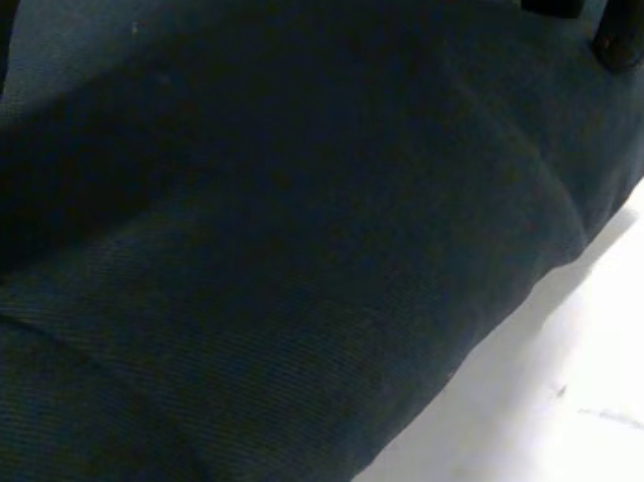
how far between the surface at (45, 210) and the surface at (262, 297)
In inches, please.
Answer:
1.2 in
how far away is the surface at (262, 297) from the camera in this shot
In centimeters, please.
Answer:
8.9 cm
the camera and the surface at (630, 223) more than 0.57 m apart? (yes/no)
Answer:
no
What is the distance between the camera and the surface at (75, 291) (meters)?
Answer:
0.084 m
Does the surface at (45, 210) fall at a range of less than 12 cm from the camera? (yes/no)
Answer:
yes
